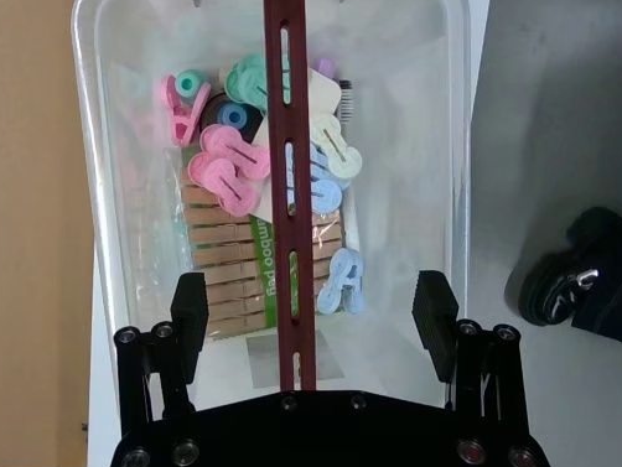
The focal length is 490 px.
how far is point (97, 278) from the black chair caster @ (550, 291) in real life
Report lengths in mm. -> Approximately 1004 millimeters.
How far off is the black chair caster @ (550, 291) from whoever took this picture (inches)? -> Approximately 43.8 inches.
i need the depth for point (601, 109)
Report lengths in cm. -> Approximately 111.2 centimeters.
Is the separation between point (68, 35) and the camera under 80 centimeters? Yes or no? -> Yes.
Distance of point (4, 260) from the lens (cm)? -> Approximately 41.2 centimeters.
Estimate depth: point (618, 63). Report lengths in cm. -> Approximately 109.6 centimeters.
